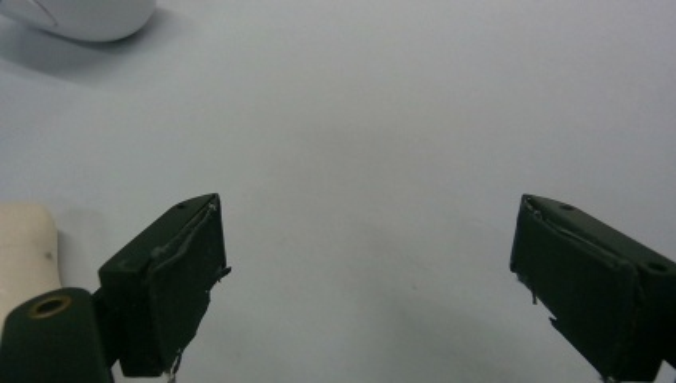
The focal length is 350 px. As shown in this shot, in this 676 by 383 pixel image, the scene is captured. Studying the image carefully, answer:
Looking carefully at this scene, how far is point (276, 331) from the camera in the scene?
0.477ft

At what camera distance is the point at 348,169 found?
19.0cm

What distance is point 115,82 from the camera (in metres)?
0.23

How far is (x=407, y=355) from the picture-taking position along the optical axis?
0.14m

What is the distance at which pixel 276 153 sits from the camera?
19.5 cm

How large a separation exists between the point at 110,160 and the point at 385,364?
6.97 inches

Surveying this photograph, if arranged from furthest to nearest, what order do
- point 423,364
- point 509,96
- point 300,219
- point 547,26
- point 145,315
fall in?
point 547,26 → point 509,96 → point 300,219 → point 423,364 → point 145,315

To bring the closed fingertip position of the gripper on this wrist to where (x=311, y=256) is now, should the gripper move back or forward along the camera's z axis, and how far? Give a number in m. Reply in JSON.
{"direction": "forward", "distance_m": 0.051}

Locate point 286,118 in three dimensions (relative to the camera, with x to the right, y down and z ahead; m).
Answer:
(-0.030, -0.044, 0.209)

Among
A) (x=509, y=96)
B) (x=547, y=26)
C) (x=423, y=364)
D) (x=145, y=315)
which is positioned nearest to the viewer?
(x=145, y=315)

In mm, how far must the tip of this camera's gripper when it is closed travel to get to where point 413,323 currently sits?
65

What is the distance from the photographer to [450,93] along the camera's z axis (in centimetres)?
22.4

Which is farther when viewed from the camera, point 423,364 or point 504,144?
point 504,144

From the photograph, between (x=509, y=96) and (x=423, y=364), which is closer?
(x=423, y=364)

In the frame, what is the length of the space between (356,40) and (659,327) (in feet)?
0.78

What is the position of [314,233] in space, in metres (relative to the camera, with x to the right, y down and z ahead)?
(-0.011, 0.020, 0.170)

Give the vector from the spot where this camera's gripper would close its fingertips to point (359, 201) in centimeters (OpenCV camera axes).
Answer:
(0.3, -0.3, 6.7)

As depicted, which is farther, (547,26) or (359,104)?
(547,26)

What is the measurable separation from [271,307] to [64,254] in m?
0.10

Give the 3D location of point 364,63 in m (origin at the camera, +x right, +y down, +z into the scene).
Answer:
(0.019, -0.089, 0.238)

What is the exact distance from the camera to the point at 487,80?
23.2cm

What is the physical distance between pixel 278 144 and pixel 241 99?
0.147 ft

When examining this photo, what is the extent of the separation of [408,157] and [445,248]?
0.06 metres

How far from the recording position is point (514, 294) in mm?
156

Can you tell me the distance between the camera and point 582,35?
0.26 meters

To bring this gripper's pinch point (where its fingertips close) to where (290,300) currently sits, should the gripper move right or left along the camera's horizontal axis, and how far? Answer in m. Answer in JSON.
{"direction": "left", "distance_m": 0.029}

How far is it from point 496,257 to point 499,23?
0.20 meters
